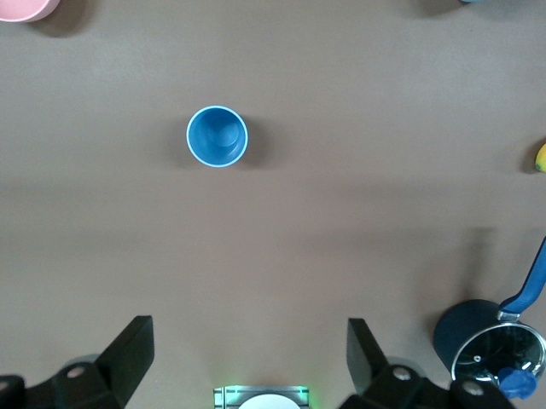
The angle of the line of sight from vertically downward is 17°.
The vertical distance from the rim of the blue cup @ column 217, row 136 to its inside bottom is 10.4 cm.
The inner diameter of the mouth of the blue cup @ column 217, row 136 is 7.2 cm.
